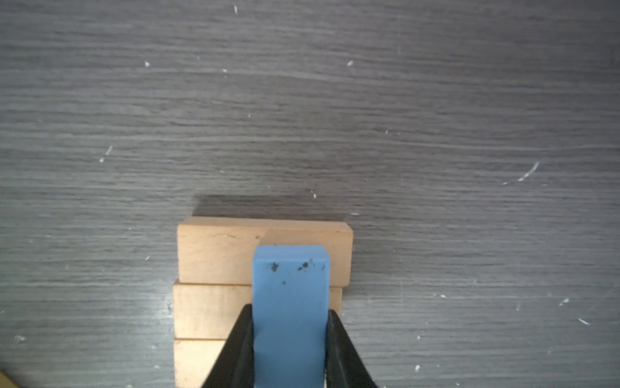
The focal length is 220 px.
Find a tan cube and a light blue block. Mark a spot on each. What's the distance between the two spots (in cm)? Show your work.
Tan cube: at (218, 243), depth ≈ 9.1 cm
Light blue block: at (289, 268), depth ≈ 7.5 cm
Gap across the image ≈ 3.1 cm
Depth gap = 9.1 - 7.5 = 1.6 cm
Total distance = sqrt(gap across the image^2 + depth gap^2) = sqrt(3.1^2 + 1.6^2) = 3.5 cm
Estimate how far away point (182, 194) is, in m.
0.102
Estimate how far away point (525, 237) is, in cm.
10.7
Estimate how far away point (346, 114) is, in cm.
9.8
